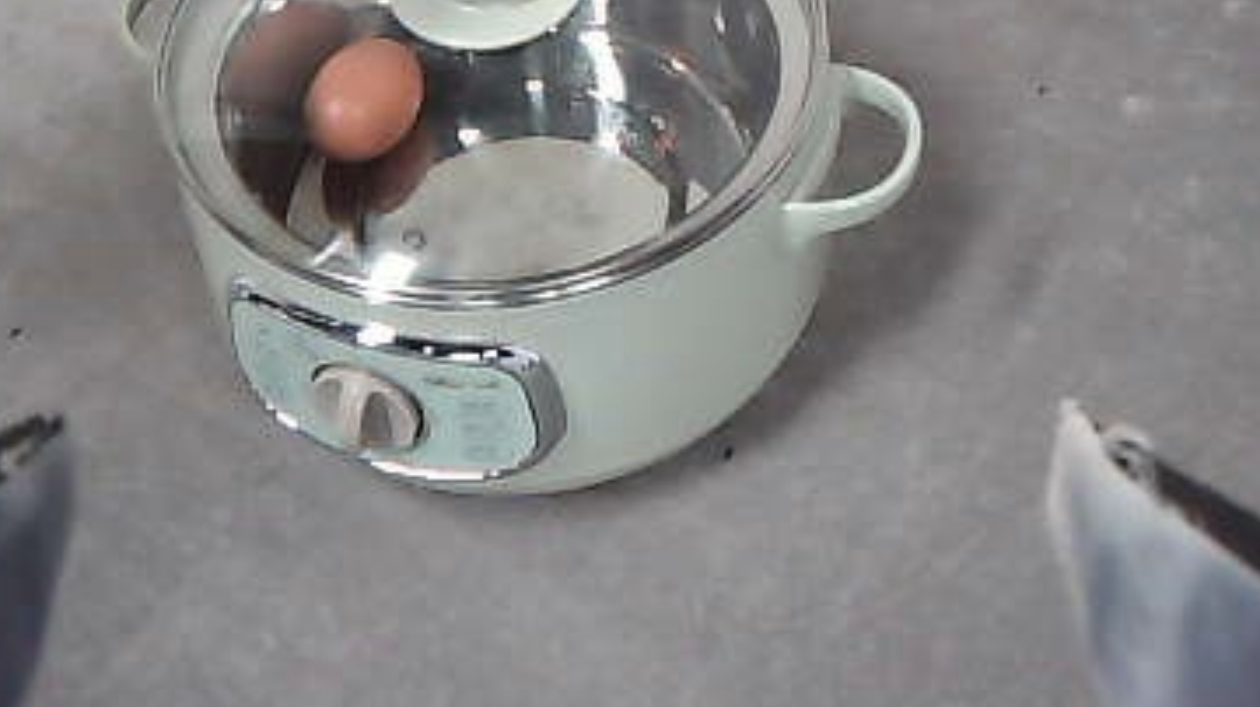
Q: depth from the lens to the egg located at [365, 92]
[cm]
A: 61.7 centimetres or so.
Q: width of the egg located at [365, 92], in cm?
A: Close to 4.6 centimetres.
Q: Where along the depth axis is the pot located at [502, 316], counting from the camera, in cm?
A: The pot located at [502, 316] sits about 48.9 centimetres away.
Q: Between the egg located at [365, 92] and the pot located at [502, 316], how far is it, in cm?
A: Roughly 16.0 centimetres.
